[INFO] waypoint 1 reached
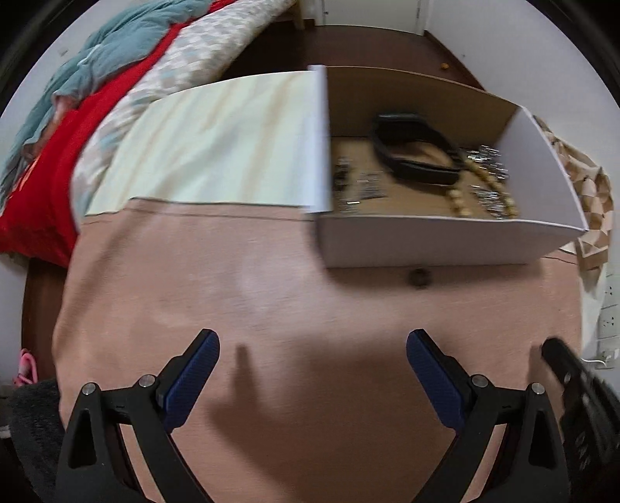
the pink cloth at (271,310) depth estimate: 14.4 centimeters
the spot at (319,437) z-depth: 11.7 centimeters
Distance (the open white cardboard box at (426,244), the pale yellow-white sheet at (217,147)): 18.5 centimeters
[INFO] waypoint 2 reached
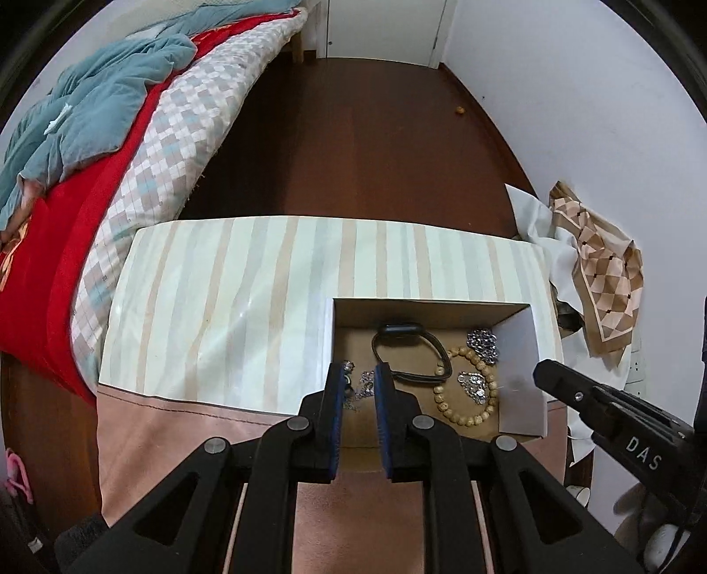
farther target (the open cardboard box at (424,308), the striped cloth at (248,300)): the striped cloth
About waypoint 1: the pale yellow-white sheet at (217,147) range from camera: 18.3 centimeters
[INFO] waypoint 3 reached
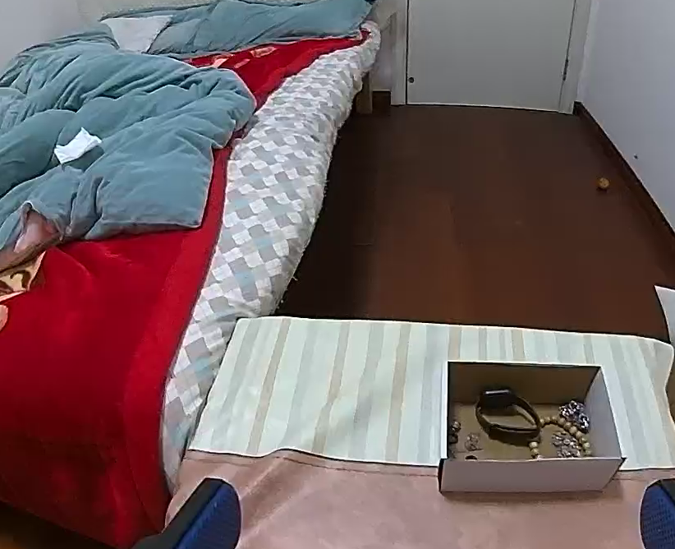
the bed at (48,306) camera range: 67.3 centimeters
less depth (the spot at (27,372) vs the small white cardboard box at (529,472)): the small white cardboard box at (529,472)
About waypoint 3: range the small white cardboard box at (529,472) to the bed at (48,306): 68.4 centimeters
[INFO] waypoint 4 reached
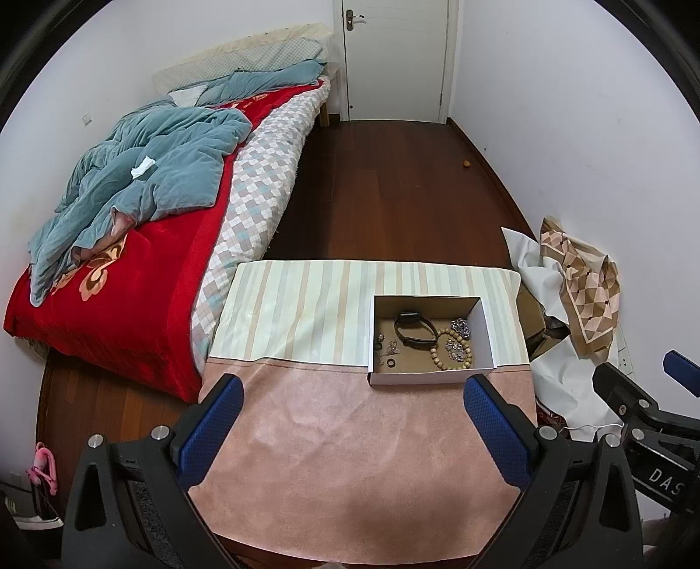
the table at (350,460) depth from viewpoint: 33.5 centimeters
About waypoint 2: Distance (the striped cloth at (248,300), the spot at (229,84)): 56.4 centimeters
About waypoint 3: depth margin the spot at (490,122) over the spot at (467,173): 37.5 centimeters
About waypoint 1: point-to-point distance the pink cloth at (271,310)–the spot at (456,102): 20.9 centimeters
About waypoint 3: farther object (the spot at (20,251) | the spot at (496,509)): the spot at (20,251)
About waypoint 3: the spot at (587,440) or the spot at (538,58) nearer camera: the spot at (587,440)
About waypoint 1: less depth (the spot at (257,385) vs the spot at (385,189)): the spot at (257,385)
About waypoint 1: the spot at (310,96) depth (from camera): 20.1 centimeters
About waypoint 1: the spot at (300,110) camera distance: 19.5 centimeters
